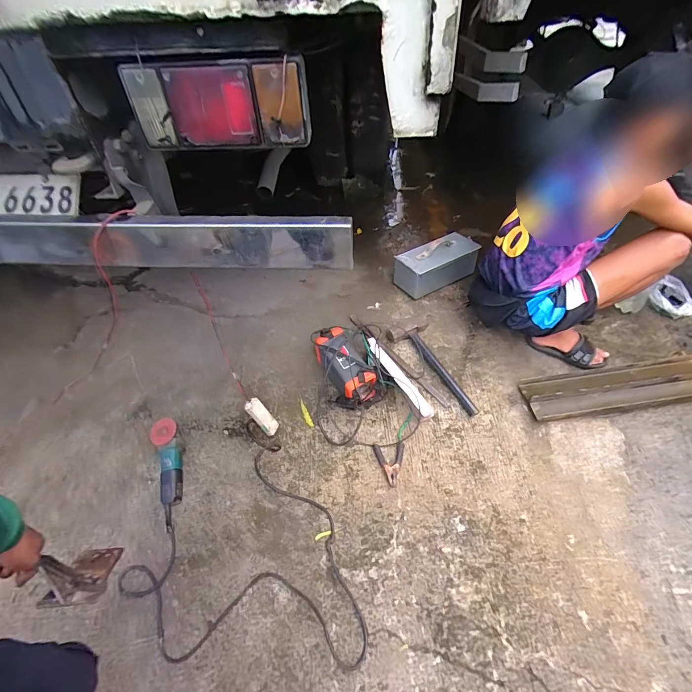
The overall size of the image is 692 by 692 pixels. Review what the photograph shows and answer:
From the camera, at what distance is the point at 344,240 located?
771mm

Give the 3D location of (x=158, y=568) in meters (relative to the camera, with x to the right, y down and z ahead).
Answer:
(-0.576, 0.685, 1.145)

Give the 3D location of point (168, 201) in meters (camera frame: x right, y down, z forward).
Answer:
(-0.479, -0.389, 1.002)

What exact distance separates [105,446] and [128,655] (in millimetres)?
685

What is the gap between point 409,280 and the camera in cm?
165.9

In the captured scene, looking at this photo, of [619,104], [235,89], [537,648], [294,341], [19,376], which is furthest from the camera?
[19,376]

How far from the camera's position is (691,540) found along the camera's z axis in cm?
108.2

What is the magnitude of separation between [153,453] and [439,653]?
110.4 cm

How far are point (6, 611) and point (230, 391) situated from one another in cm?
92.7

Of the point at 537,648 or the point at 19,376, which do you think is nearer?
the point at 537,648

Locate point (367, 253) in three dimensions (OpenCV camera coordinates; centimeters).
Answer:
(11.9, -49.8, 201.6)

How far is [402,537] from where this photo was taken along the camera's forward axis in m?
1.114

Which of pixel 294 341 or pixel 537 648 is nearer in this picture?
pixel 537 648

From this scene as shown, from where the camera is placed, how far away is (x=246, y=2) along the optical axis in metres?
0.585

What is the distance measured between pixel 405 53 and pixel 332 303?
113.3 centimetres

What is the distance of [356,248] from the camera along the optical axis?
2.035m

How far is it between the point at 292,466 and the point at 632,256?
128.5 centimetres

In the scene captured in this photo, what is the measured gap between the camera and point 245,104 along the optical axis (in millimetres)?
709

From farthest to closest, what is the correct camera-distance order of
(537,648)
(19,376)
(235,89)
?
(19,376), (537,648), (235,89)

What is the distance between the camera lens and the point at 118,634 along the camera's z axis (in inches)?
42.36

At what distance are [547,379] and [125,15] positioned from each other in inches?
59.02

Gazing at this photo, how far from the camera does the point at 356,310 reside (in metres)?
1.683
